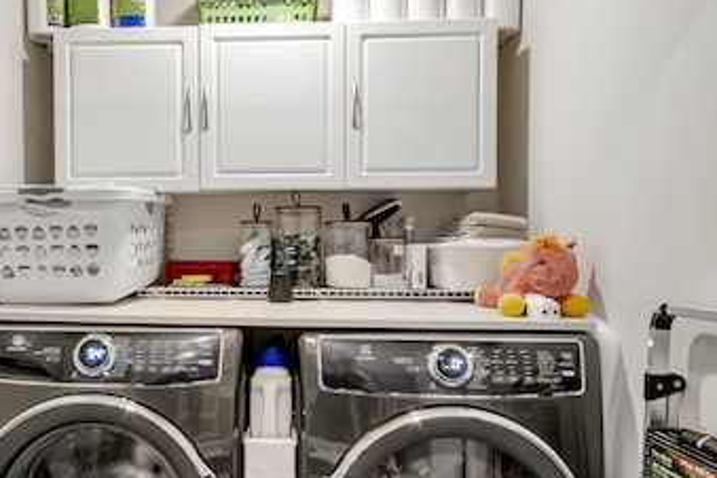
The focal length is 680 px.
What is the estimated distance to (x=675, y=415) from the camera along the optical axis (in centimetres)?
142

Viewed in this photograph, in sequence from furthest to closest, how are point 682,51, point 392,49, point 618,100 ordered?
point 392,49
point 618,100
point 682,51

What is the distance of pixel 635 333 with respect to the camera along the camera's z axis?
5.29 ft

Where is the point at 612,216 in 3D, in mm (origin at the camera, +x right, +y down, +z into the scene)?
(604, -45, 1774)

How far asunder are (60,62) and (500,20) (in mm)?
1464

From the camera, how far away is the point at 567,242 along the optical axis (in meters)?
2.05

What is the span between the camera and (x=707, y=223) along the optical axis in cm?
137

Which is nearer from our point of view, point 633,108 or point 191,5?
point 633,108

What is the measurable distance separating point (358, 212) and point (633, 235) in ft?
3.75

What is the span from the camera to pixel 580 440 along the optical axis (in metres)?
1.60

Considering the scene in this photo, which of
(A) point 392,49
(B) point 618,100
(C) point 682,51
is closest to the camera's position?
(C) point 682,51

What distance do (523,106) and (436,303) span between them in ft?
2.61

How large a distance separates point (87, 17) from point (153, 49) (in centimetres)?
25

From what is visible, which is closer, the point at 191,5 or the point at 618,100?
the point at 618,100

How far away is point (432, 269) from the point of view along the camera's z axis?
2.32 meters

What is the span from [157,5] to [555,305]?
72.4 inches

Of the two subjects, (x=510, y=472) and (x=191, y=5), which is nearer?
(x=510, y=472)

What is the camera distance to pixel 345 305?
2062mm

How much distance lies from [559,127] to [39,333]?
1.57m

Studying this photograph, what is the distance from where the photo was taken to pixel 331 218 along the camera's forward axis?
2608 millimetres

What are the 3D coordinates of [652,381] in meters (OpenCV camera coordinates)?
(0.56, 0.28, 1.40)

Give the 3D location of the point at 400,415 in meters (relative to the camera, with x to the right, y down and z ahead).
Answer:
(0.09, 0.41, 1.55)

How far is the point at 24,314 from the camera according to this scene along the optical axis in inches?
62.6
